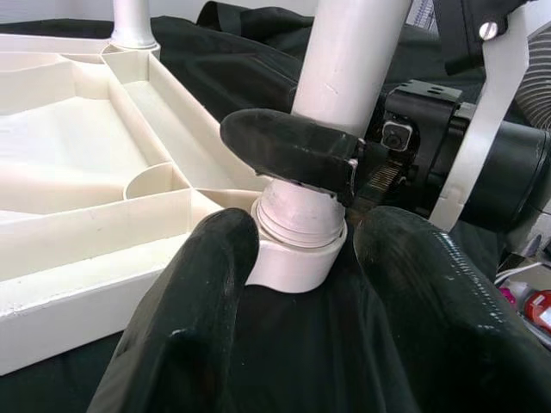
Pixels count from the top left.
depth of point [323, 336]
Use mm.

Relative to the camera, point [323, 336] sits at a depth of 167 mm.

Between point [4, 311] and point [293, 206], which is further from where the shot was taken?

Looking at point [293, 206] and point [4, 311], the one further back is point [293, 206].

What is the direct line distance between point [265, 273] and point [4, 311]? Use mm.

The straight-line distance between point [265, 273] and point [4, 311] is 105 mm.

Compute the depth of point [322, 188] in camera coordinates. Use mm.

From where the picture was taken, point [322, 188] is about 132 mm away.

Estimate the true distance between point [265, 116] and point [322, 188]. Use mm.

Point [265, 116] and point [322, 188] sit about 36 mm from each other.

